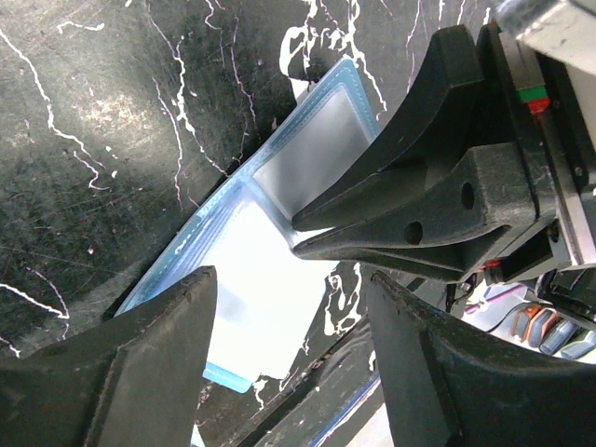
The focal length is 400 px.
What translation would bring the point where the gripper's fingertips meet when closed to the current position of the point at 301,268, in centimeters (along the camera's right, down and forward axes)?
(0.5, 0.5, 6.5)

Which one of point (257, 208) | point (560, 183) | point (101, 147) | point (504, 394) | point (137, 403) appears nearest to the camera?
point (504, 394)

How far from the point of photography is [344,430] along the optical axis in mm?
369

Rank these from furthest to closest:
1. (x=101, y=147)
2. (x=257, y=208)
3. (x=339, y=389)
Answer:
1. (x=339, y=389)
2. (x=257, y=208)
3. (x=101, y=147)

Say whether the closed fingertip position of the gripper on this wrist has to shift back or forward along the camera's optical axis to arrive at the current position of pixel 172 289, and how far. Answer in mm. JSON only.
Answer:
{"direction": "back", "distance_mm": 33}

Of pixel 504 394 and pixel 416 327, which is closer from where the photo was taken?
pixel 504 394

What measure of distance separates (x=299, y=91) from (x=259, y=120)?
26mm

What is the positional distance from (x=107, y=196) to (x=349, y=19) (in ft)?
0.451

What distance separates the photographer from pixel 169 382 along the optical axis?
0.094m

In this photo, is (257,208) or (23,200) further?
(257,208)

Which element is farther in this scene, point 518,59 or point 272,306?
point 272,306

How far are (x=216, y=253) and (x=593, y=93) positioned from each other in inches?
5.58

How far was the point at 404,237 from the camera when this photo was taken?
0.146m

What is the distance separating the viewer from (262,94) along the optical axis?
0.173 meters

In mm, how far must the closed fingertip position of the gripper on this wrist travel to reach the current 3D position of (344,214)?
50

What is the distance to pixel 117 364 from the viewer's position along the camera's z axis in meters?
0.067

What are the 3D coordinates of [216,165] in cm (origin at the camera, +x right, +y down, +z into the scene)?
(-3.4, -2.4, 17.0)

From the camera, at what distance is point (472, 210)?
0.365ft

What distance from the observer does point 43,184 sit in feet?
0.414

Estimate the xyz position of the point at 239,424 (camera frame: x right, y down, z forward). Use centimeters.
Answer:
(-3.7, 12.6, 25.1)

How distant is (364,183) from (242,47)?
0.239ft

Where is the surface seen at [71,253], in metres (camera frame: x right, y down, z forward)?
(-0.080, 0.011, 0.140)

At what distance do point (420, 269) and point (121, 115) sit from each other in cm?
14.2

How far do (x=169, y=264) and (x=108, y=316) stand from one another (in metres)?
0.031

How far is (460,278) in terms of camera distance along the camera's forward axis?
0.179 meters

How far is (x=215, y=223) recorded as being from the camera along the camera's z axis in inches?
6.79

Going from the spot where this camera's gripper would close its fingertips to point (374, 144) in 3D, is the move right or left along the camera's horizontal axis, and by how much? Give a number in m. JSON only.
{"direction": "right", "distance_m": 0.034}
